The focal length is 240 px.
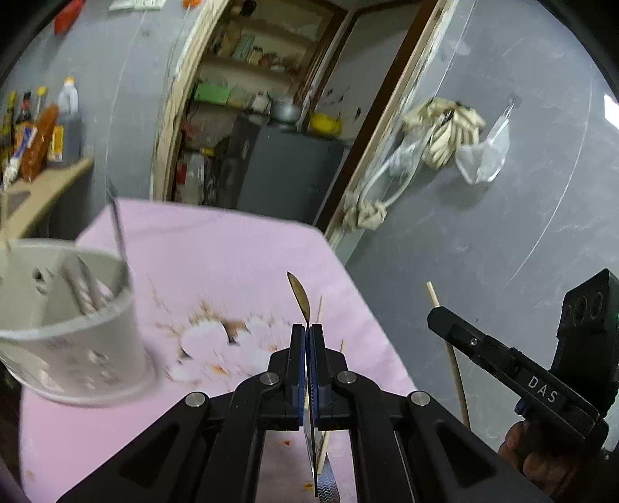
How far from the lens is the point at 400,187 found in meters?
0.798

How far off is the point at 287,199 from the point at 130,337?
1192mm

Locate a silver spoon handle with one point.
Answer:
[329, 484]

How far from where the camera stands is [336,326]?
13.06 inches

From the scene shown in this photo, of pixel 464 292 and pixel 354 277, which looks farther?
pixel 354 277

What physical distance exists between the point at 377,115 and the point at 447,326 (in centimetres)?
91.4

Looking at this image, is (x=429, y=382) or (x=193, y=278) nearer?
(x=193, y=278)

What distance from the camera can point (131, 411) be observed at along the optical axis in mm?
139

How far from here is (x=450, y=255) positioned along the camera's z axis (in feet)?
2.206

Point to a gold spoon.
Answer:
(299,294)

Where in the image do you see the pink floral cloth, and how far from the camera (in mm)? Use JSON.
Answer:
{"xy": [217, 263], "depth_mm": 329}

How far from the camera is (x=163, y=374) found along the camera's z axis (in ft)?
0.605

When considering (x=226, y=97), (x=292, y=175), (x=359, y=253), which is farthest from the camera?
(x=226, y=97)

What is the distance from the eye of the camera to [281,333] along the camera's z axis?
28.4 cm

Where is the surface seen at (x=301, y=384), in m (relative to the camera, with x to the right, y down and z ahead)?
(-0.002, 0.041, 0.077)

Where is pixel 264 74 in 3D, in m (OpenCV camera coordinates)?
(-0.335, -1.573, 1.425)

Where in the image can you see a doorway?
(267, 116)

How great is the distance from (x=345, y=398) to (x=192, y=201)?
173.0 centimetres

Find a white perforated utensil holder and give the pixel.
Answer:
(77,329)

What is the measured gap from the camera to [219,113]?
1505 mm

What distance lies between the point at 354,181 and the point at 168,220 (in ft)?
2.418

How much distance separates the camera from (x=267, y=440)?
0.564 ft
